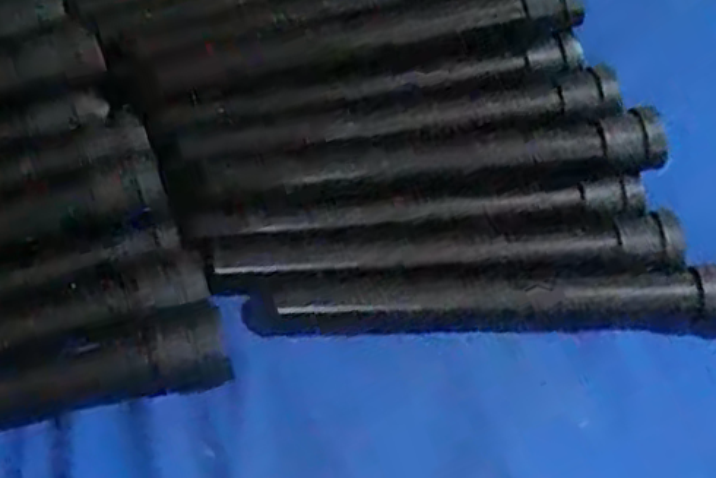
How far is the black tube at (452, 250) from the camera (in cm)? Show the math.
Endpoints: (214, 271), (684, 238)
Real span ≈ 24.8 cm
Apparent span = √((684 − 214)² + (271 − 238)²) = 471 px
Focal length ≈ 880 px
Distance from the camera = focal length × real span ÷ apparent span = 880 × 24.8 ÷ 471 = 46.3 cm
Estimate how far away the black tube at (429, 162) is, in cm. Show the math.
Endpoints: (193, 197), (665, 137)
Real span ≈ 25.6 cm
Apparent span = √((665 − 193)² + (197 − 137)²) = 476 px
Distance from the camera = focal length × real span ÷ apparent span = 880 × 25.6 ÷ 476 = 47.3 cm
